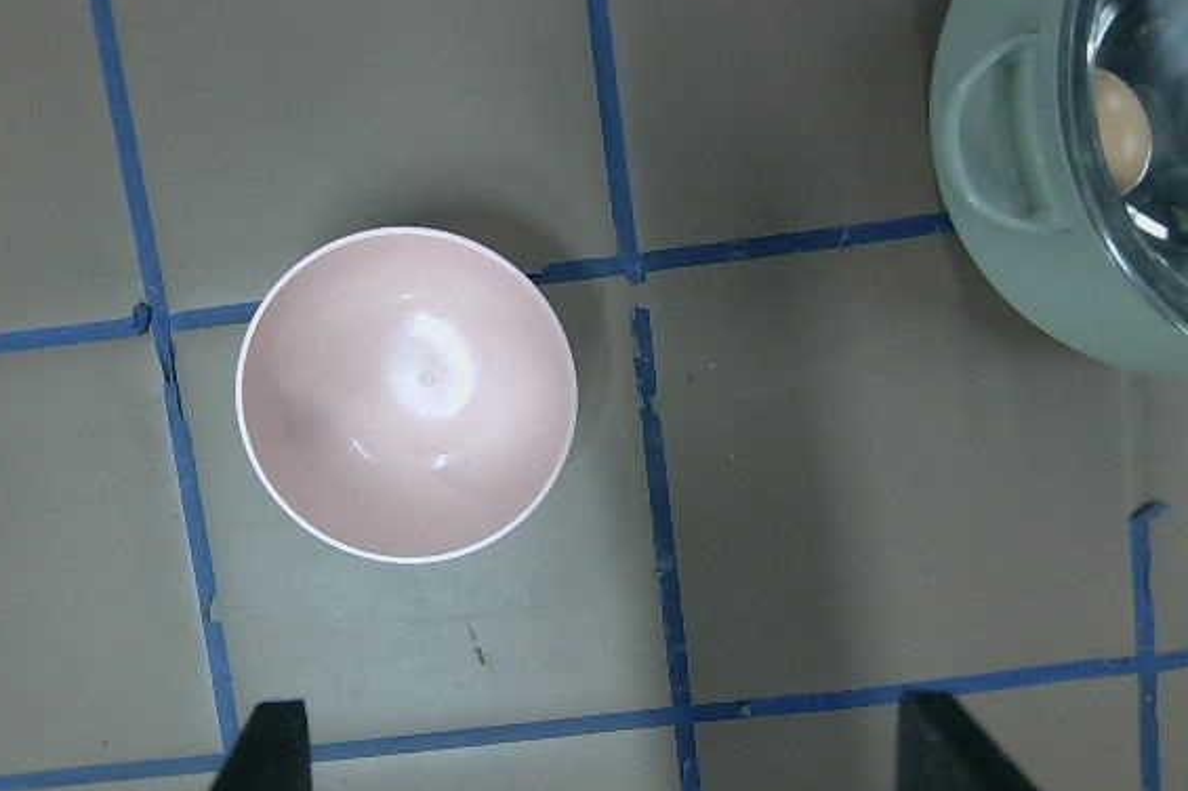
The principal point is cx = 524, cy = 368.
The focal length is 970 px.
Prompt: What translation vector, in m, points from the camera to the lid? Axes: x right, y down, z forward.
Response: (0.261, -0.140, 0.421)

